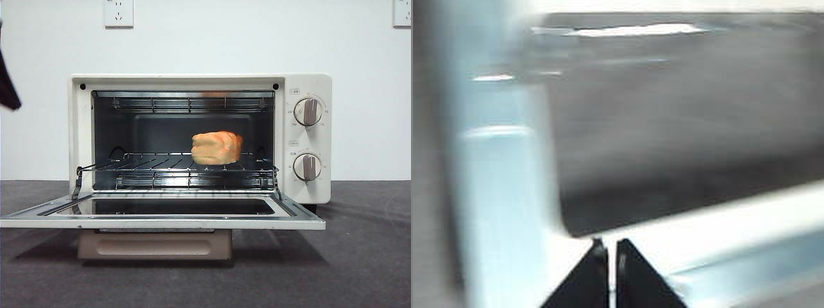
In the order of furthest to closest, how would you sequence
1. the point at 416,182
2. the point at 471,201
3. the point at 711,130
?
1. the point at 711,130
2. the point at 416,182
3. the point at 471,201

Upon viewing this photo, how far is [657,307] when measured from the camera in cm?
9.4

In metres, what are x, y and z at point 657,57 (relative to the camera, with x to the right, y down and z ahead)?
(0.020, -0.048, 0.317)

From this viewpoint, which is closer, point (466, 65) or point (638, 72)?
point (466, 65)

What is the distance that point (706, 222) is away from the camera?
0.920ft

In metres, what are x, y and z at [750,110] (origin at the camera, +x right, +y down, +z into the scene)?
(0.072, -0.024, 0.350)

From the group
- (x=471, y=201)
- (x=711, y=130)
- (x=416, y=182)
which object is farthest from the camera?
(x=711, y=130)

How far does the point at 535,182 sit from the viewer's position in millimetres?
232

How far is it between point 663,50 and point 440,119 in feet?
0.390

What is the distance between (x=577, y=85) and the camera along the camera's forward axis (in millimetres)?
293

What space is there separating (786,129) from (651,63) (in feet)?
0.322

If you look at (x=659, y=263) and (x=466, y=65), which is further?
(x=659, y=263)

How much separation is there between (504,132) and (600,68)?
86 mm

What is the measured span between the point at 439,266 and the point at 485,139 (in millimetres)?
64

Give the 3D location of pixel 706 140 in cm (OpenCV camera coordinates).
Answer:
(4.5, -0.7, 33.2)

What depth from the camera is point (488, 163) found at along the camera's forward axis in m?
0.223

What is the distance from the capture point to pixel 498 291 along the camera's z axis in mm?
223

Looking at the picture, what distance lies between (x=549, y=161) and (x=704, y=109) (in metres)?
0.093

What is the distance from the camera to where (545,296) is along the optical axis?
0.763 ft

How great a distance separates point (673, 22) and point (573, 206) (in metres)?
0.109

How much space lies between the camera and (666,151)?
0.318m

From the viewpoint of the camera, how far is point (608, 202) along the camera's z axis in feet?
0.982

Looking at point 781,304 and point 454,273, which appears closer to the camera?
point 454,273
